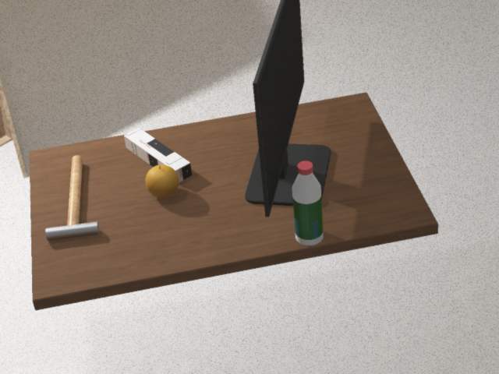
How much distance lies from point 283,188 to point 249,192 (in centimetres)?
7.4

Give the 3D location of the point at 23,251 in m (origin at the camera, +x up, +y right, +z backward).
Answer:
(-0.201, -0.704, -3.094)

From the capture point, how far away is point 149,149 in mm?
2297

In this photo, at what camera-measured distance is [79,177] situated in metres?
2.265

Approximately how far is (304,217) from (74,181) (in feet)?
1.866

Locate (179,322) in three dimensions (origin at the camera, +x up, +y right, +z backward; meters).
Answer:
(-0.383, -0.196, -2.790)

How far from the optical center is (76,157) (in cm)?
231.7

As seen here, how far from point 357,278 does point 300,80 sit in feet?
2.574

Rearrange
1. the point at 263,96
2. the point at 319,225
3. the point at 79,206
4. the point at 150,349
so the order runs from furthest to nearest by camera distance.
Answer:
1. the point at 150,349
2. the point at 79,206
3. the point at 319,225
4. the point at 263,96

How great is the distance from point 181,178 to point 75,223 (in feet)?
0.880

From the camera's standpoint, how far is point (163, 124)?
359.2 cm

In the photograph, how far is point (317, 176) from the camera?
2.209m

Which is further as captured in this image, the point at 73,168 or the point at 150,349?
the point at 150,349

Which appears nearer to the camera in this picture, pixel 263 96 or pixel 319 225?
pixel 263 96

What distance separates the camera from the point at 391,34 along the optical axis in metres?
3.966

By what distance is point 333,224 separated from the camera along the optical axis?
2.089 meters

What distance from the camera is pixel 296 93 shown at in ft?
7.420
